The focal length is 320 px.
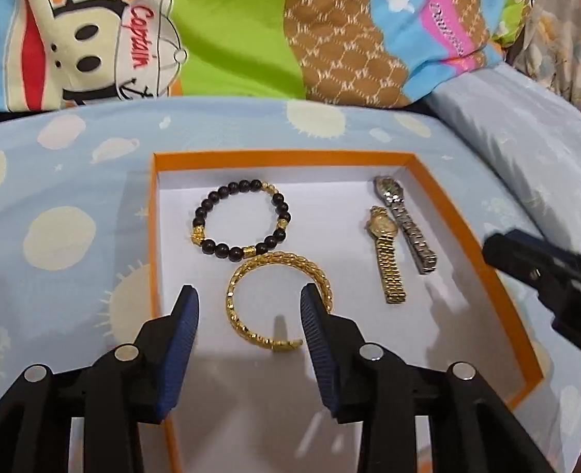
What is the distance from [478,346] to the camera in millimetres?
182

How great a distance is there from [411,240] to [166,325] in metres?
0.182

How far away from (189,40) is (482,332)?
1.280ft

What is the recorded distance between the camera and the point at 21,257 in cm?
14.0

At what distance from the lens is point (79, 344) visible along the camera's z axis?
128 mm

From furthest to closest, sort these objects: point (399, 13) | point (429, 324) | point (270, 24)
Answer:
point (399, 13)
point (270, 24)
point (429, 324)

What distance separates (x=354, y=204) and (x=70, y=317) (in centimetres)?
20.2

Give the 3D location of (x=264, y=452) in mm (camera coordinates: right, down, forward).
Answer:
(-8, 100, 122)

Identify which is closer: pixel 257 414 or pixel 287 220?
pixel 257 414

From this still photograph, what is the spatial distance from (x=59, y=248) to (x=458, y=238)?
10.55 inches

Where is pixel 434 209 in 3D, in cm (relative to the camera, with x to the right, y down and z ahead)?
(11.5, -1.9, 23.5)

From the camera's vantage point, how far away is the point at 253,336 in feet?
0.504

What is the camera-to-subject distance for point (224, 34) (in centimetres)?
29.9

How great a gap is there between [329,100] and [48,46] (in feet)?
1.061

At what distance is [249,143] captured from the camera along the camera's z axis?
0.825ft

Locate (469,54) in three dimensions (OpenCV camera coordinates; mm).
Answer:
(366, -338, 478)

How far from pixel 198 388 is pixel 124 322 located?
0.051m

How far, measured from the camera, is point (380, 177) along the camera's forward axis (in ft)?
0.828

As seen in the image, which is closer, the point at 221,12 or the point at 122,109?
the point at 122,109

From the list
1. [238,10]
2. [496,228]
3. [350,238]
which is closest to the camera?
[350,238]

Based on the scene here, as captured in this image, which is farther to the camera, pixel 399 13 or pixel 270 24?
pixel 399 13

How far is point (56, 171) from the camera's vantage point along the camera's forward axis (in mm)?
184

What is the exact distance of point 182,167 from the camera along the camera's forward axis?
19.3 centimetres
